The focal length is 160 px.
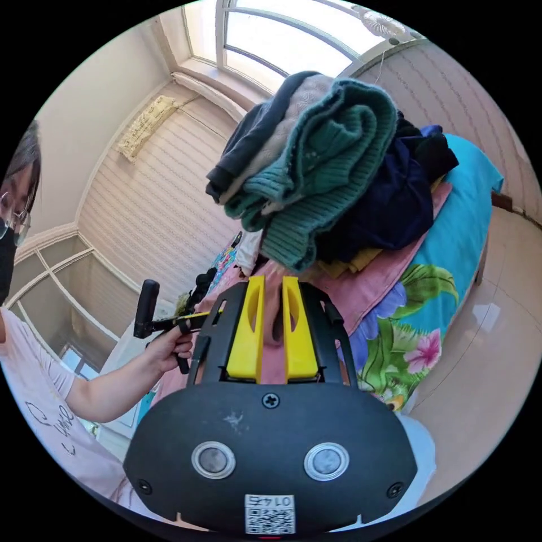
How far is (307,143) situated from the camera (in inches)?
5.49

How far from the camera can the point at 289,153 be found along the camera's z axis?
0.427 feet
